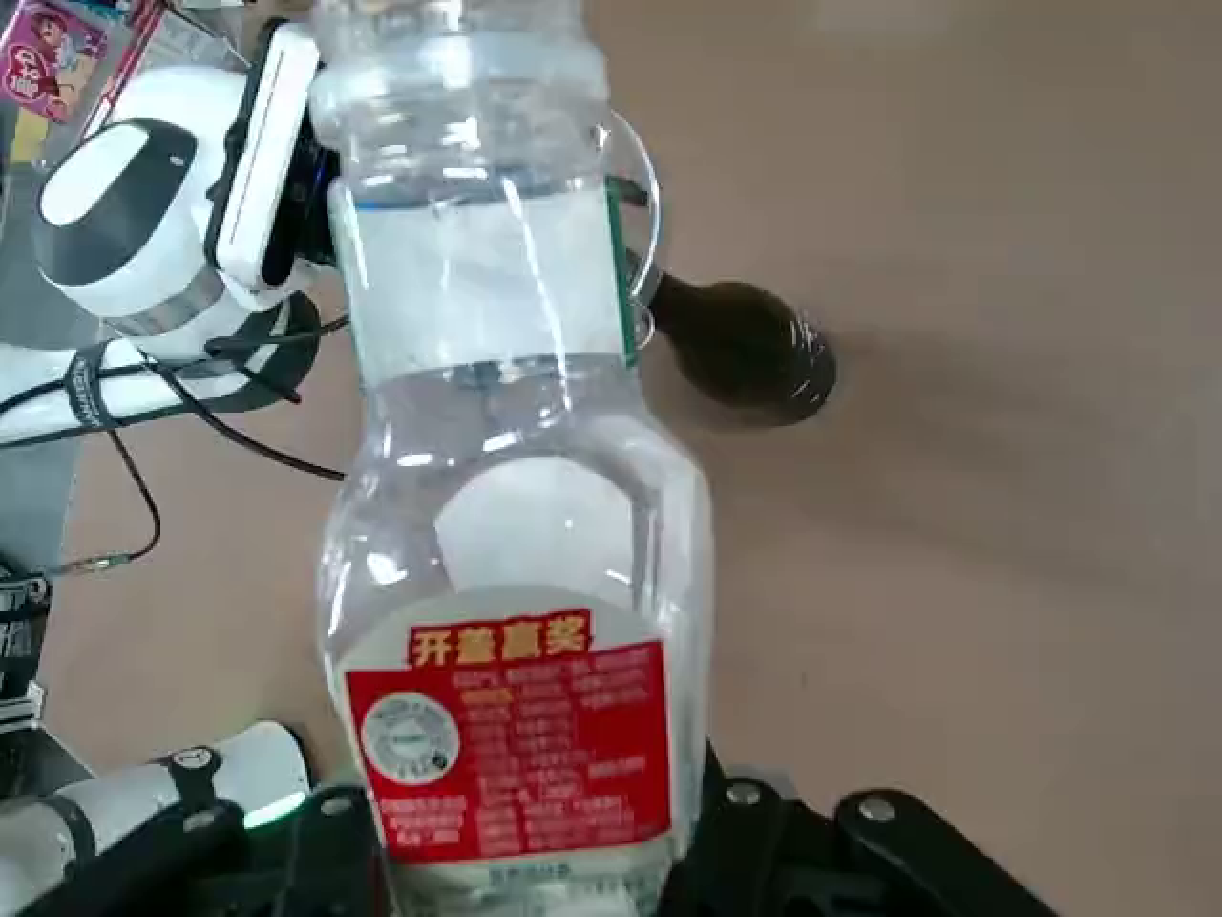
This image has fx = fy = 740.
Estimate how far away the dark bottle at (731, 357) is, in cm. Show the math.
True size ≈ 8.0 cm
Opposite edges: (709, 394), (770, 293)
Size in the image = sqrt((770 - 709)^2 + (394 - 293)^2) = 118 px
Distance from the camera = focal length * true size / size in the image = 740 * 8.0 / 118 = 50.2 cm
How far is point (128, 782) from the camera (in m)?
0.736
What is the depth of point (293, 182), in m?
0.350
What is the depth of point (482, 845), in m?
0.096
